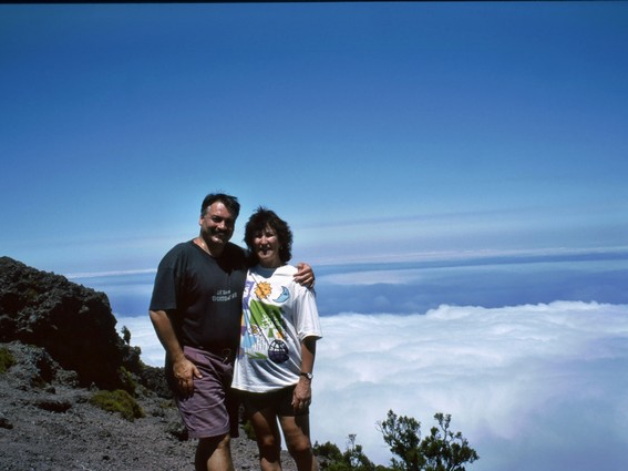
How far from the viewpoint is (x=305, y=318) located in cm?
466

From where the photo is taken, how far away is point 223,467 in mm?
4696

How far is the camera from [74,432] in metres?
8.41

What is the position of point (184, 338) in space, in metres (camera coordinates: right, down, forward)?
(-0.96, 0.76, 4.80)

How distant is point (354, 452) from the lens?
11162mm

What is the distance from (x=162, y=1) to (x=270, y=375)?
259cm

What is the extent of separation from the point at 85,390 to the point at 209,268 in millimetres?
7512

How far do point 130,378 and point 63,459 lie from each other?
5.18 metres

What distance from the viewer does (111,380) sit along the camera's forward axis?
11.9 meters

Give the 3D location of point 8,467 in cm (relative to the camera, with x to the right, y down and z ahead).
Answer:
(-311, 235, 658)

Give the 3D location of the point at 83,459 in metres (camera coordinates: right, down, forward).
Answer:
(-2.66, 2.59, 7.50)

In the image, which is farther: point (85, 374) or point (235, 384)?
point (85, 374)

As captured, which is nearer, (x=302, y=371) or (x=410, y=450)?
(x=302, y=371)

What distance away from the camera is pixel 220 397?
480 cm

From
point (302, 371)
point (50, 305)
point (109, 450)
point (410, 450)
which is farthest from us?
point (410, 450)

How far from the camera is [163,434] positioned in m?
9.38

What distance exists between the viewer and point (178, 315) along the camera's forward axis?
476 centimetres

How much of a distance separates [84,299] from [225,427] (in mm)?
7610

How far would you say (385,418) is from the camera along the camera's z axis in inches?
560

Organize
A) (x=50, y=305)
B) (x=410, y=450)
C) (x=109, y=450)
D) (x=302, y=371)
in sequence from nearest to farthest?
(x=302, y=371) < (x=109, y=450) < (x=50, y=305) < (x=410, y=450)

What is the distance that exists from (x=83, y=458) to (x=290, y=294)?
4392 millimetres

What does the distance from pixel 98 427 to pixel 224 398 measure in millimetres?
4951

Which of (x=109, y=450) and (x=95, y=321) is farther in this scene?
(x=95, y=321)
